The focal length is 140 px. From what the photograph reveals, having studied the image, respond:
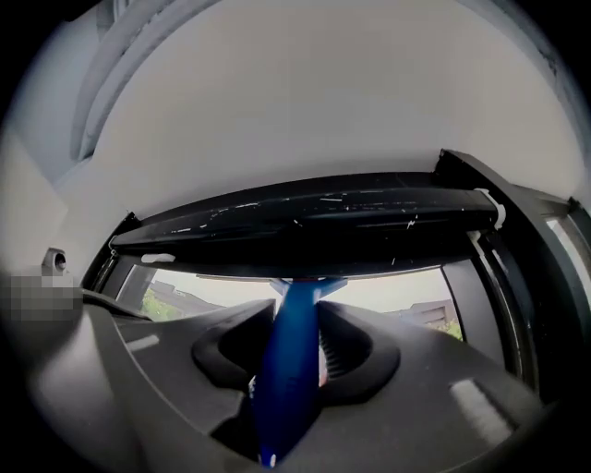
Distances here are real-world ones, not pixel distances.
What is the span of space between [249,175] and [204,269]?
0.509 feet

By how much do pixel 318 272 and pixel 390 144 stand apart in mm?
197

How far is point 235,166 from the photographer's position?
0.20 m

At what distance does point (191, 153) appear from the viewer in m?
0.18

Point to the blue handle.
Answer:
(282, 397)

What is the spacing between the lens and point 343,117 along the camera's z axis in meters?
0.14

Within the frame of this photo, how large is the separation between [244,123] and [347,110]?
0.437 feet

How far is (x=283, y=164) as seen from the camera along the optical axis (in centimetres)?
19.3

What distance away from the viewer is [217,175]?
20.9 centimetres

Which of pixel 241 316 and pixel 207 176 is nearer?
pixel 241 316

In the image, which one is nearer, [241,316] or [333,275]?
[241,316]

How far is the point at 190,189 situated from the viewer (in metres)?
0.23

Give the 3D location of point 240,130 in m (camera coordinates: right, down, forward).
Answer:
(-0.079, -0.142, 0.157)

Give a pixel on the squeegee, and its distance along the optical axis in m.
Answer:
[287,352], 0.064 m

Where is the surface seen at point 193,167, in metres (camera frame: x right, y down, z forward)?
(-0.183, -0.116, 0.196)

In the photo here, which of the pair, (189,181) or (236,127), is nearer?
(236,127)

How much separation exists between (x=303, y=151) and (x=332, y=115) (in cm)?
6.2

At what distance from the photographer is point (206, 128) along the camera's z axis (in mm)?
151

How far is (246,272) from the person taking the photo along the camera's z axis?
12.0 cm
